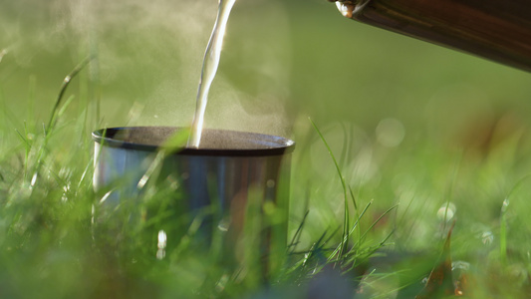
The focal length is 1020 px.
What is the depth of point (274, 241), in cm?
38.4
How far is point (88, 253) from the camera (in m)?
0.35
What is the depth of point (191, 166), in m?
0.37
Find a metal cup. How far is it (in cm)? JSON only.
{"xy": [208, 182], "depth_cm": 36.9}
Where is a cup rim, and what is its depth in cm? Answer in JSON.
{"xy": [257, 141], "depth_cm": 42.1}
